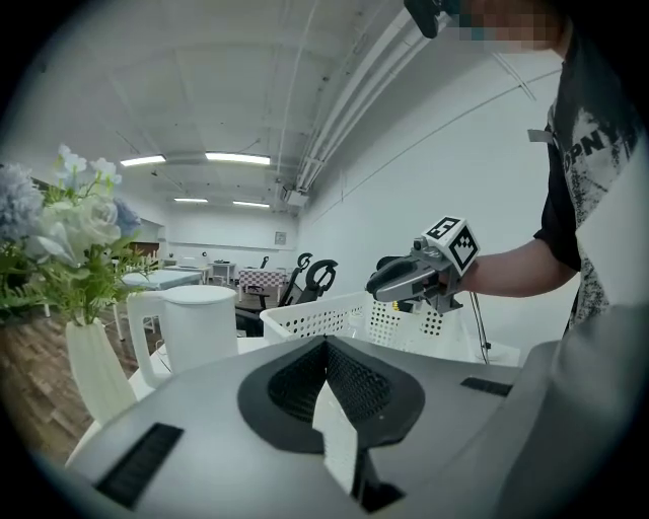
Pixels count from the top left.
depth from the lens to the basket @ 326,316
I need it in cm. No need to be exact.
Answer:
Its depth is about 32 centimetres.
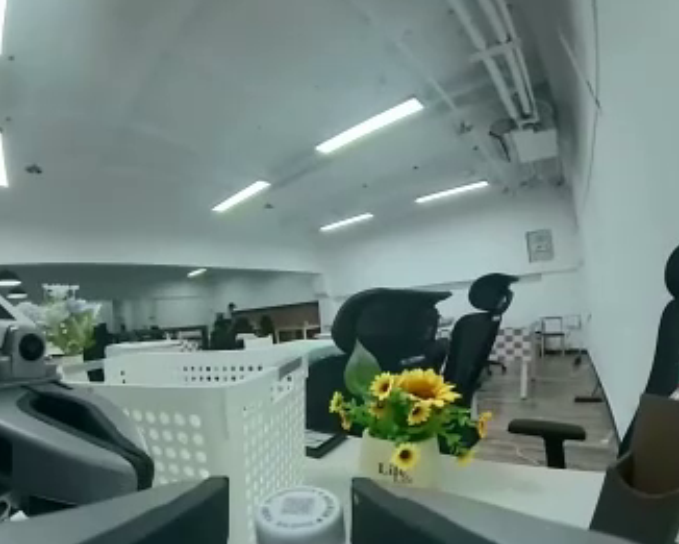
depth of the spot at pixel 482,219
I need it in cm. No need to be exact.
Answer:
Its depth is about 598 centimetres.
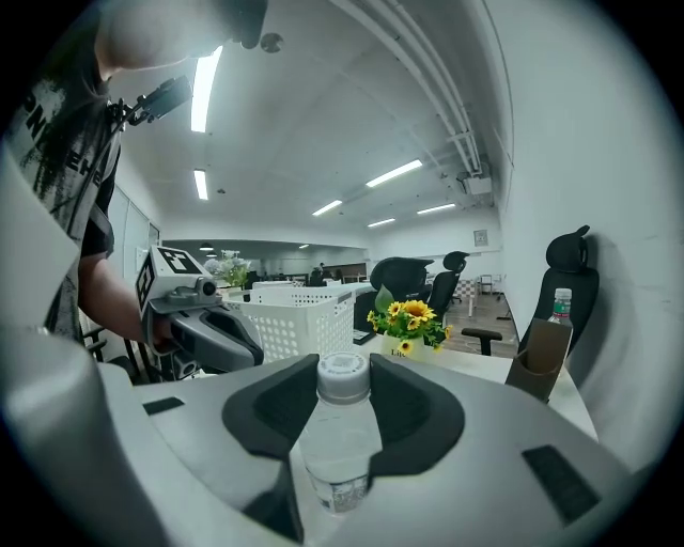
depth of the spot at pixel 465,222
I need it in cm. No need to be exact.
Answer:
Its depth is about 475 centimetres.
